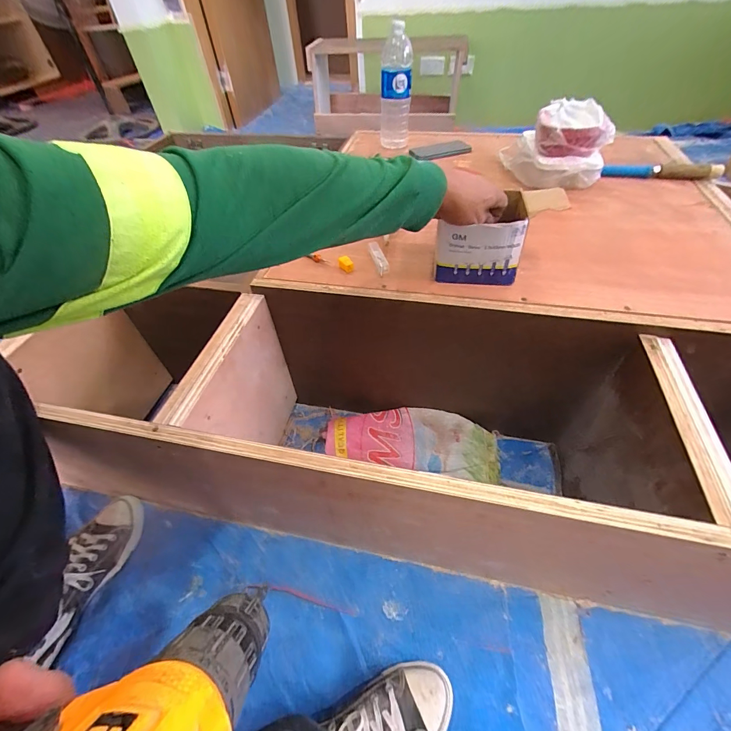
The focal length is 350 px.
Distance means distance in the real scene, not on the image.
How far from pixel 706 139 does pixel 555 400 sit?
1.881 metres

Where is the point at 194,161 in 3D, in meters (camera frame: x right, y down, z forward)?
(-0.119, -0.142, 0.242)

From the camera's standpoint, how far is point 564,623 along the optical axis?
537 millimetres

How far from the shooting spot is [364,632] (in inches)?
21.29

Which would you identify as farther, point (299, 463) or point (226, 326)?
point (226, 326)

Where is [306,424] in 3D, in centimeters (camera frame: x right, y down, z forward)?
(-13.4, 13.4, 78.9)

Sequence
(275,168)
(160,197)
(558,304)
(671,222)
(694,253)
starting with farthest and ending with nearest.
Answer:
1. (671,222)
2. (694,253)
3. (558,304)
4. (275,168)
5. (160,197)

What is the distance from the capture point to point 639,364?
48.3 centimetres

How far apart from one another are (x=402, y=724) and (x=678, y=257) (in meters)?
0.796

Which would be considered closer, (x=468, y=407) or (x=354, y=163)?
(x=354, y=163)

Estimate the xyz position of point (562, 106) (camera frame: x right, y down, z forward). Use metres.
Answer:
(0.414, -0.545, 0.733)

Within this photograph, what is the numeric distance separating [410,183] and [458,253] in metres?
0.174

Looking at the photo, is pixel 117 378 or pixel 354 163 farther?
pixel 117 378

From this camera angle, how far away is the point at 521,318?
1.683ft

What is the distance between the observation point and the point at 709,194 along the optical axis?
0.685m

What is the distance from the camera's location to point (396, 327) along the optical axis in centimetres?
59.4

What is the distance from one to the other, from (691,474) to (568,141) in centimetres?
61.7

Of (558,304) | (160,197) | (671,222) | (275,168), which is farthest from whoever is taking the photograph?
(671,222)

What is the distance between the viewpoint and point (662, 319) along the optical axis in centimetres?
48.0

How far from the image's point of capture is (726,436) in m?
0.549

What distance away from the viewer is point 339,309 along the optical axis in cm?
58.5

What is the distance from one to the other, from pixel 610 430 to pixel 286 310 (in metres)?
0.555

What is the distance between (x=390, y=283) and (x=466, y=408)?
309 mm
